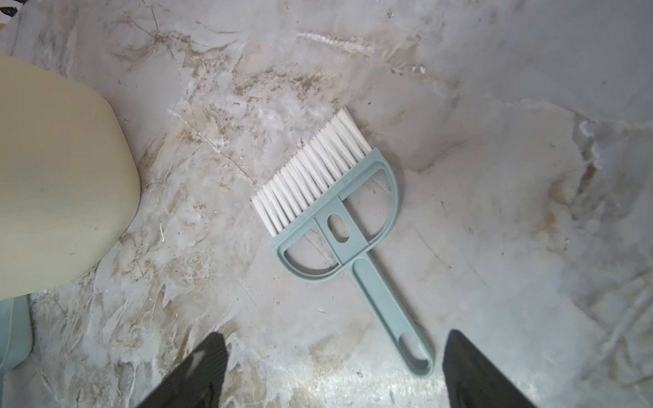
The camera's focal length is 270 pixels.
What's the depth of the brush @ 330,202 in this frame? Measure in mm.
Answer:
198
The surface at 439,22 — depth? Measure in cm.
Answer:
17.0
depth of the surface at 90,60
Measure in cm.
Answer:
34.6
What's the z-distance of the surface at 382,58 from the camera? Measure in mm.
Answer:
186
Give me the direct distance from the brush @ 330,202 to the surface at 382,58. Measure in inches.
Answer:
4.0
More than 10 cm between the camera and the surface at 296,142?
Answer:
yep
